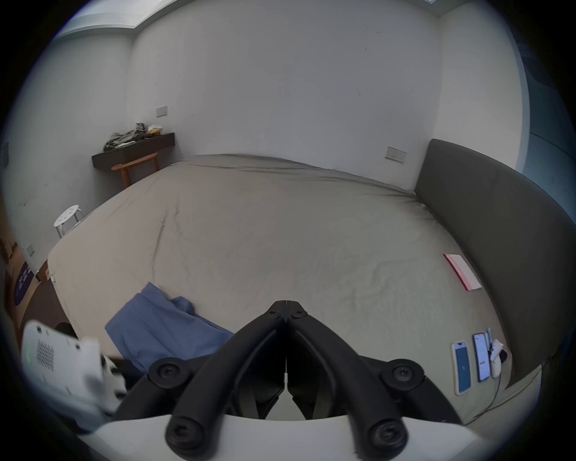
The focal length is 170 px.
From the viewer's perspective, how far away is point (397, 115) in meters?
0.906

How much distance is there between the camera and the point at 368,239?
570 mm

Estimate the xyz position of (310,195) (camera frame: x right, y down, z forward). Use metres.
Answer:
(0.110, -0.173, 0.814)

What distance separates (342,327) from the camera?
1.025 ft

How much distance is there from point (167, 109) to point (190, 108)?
0.327 m

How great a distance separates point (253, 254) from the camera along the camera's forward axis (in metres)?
0.462

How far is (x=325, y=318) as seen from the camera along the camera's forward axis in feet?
1.083

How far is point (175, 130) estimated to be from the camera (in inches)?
49.27

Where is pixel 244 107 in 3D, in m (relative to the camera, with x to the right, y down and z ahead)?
(-0.348, -0.976, 1.090)

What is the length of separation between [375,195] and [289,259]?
0.763 meters

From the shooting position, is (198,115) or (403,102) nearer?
(403,102)

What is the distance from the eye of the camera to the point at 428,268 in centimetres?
46.8

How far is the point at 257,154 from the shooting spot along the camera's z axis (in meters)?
1.307

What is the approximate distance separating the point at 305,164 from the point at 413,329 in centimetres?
123.4

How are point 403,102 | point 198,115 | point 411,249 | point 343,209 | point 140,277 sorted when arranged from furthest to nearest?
point 198,115, point 403,102, point 343,209, point 411,249, point 140,277

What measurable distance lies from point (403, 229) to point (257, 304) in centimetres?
68.9

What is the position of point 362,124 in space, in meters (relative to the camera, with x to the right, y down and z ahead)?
(0.550, -0.786, 1.019)

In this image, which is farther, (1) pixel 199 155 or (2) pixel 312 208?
(1) pixel 199 155

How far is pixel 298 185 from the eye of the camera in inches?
35.11

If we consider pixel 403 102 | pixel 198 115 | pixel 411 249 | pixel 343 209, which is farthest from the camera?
pixel 198 115

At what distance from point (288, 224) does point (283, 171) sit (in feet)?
1.936

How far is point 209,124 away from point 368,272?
158.4cm

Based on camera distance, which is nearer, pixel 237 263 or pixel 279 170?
pixel 237 263
